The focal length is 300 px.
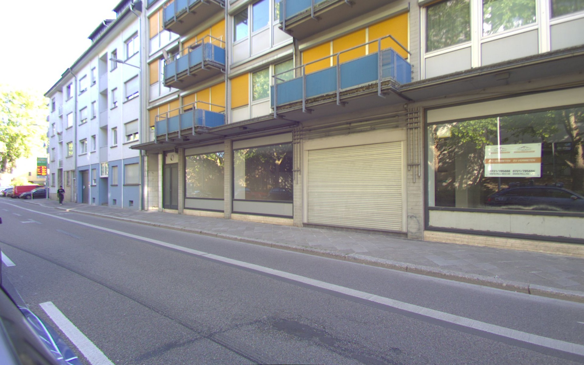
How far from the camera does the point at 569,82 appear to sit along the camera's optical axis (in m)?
6.05

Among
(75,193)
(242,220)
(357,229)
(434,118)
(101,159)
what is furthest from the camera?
(75,193)

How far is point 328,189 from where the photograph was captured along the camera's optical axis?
9.83 meters

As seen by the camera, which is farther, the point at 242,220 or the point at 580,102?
the point at 242,220

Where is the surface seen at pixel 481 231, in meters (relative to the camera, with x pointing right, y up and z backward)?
(4.48, -1.13, -7.00)

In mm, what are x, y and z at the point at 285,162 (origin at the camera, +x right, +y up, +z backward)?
(-123, 1288, -21802)

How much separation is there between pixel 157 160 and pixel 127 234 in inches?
372

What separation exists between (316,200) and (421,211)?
3427 millimetres

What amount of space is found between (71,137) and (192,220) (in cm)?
2471

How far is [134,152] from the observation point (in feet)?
64.3

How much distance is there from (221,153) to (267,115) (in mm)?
4598

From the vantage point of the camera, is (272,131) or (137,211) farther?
(137,211)

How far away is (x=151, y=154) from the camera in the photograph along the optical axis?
18.6 meters

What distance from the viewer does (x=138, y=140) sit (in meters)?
19.3

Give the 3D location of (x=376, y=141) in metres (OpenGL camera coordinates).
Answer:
(2.55, 1.12, -8.73)

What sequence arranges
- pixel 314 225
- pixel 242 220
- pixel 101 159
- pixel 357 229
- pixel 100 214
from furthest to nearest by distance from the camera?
1. pixel 101 159
2. pixel 100 214
3. pixel 242 220
4. pixel 314 225
5. pixel 357 229

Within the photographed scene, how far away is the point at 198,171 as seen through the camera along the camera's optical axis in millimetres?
16512

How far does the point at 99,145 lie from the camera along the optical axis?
24.7 metres

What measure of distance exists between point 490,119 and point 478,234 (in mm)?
2703

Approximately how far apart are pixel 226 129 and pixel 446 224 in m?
8.08

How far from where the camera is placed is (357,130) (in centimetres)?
899

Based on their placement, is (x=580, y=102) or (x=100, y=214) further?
(x=100, y=214)

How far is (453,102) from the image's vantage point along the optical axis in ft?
24.3
